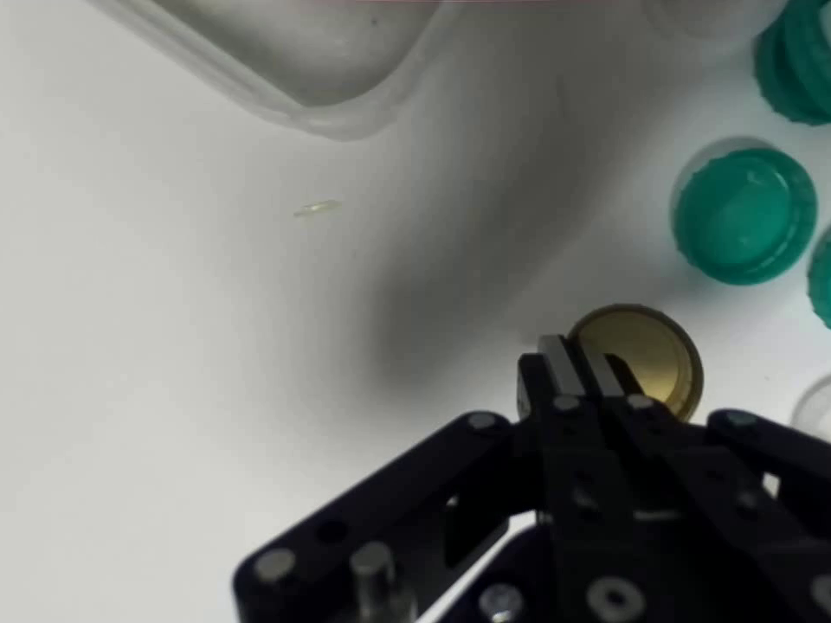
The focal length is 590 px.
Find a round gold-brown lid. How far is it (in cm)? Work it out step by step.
Pixel: (629, 331)
Endpoints: (595, 310), (701, 388)
Apparent size = sqrt((701 - 595)^2 + (388 - 310)^2) = 132 px
Actual size ≈ 3.7 cm
Depth = focal length * actual size / apparent size = 590 * 3.7 / 132 = 16.5 cm
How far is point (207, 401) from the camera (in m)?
0.193
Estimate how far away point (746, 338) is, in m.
0.192
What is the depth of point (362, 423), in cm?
19.5
